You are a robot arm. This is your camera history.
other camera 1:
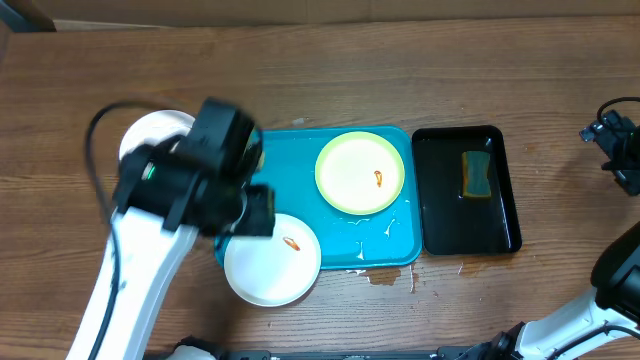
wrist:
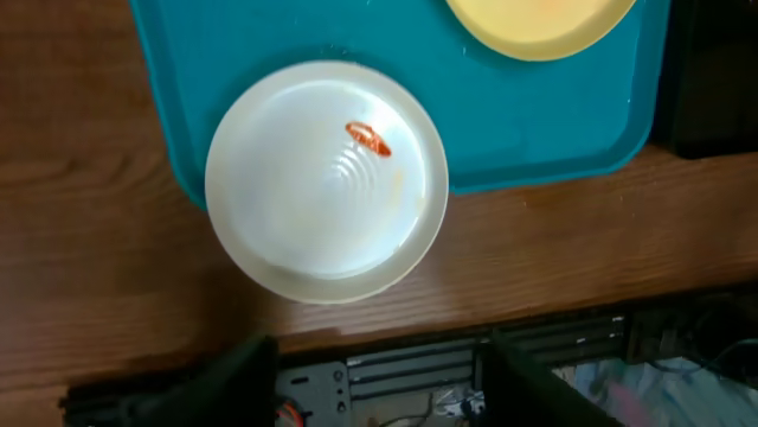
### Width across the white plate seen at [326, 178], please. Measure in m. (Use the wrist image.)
0.189 metres

